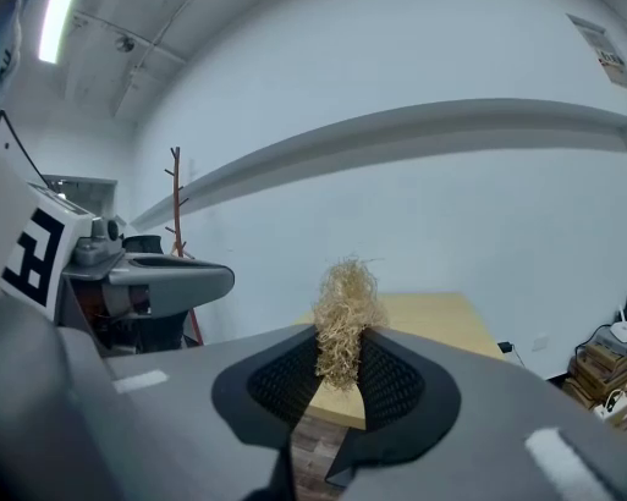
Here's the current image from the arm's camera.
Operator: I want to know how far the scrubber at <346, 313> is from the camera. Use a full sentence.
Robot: Looking through the camera, the scrubber at <346, 313> is about 3.6 inches away.
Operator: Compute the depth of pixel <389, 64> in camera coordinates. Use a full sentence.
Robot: Pixel <389, 64> lies at roughly 18.6 inches from the camera.
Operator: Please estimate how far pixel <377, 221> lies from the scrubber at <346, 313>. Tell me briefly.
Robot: Straight-line distance, pixel <377, 221> to the scrubber at <346, 313>: 28.2 inches.
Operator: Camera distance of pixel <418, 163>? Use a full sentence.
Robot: From where the picture was taken, pixel <418, 163> is about 24.5 inches away.
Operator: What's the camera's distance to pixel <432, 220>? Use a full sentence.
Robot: The distance from the camera to pixel <432, 220> is 25.1 inches.
